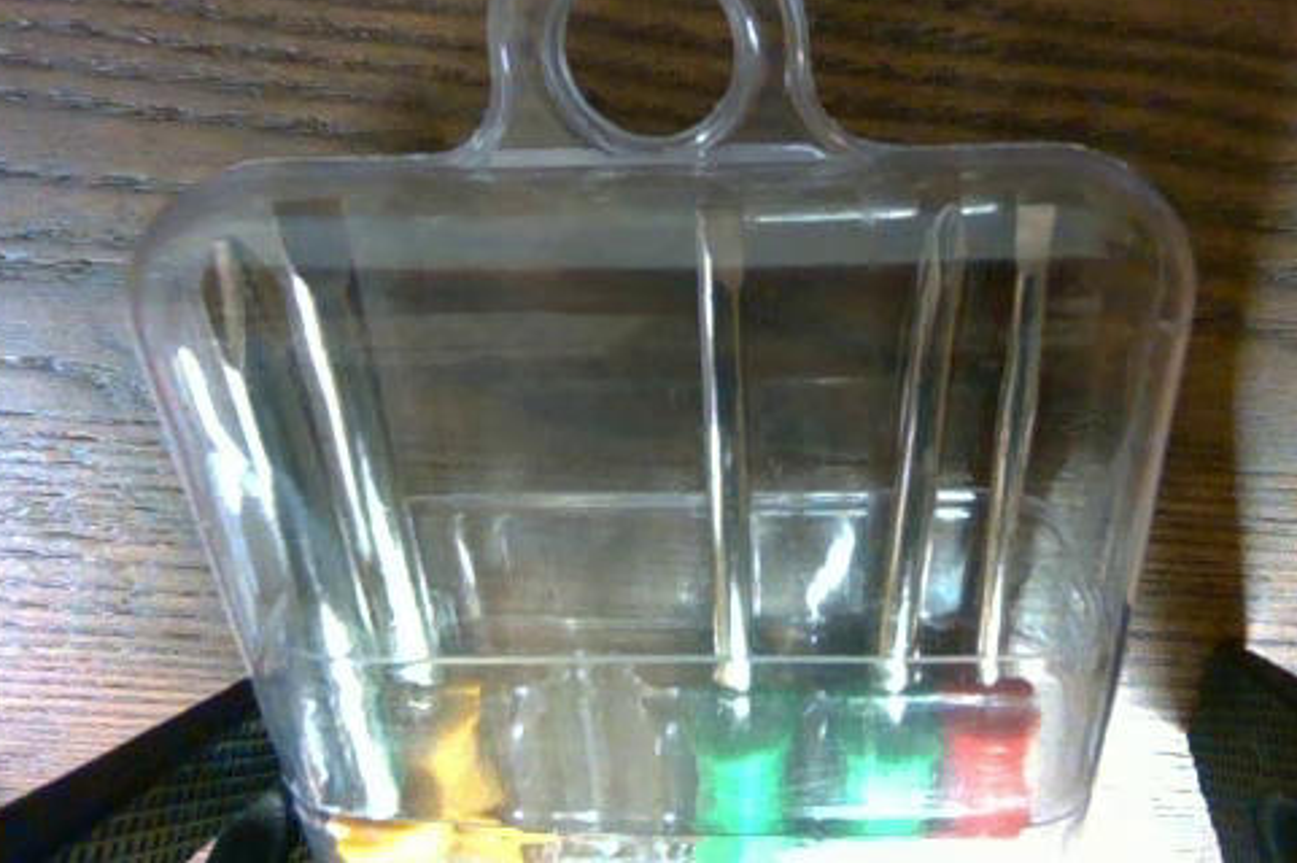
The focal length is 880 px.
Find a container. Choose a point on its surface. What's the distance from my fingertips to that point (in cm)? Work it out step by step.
Where the fingertips would meet: at (772, 696), depth ≈ 9.5 cm
Container: at (664, 419), depth ≈ 7.7 cm
Ahead = object depth - fingertip depth = 7.7 - 9.5 = -1.8 cm
Right of the fingertips ≈ -0.9 cm
Down from the fingertips ≈ -3.1 cm
Total distance = √(ahead² + right² + down²) = √((-1.8)² + (-0.9)² + (-3.1)²) = 3.7 cm
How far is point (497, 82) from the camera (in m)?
0.070
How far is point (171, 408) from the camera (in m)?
0.081
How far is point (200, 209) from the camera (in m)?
0.072
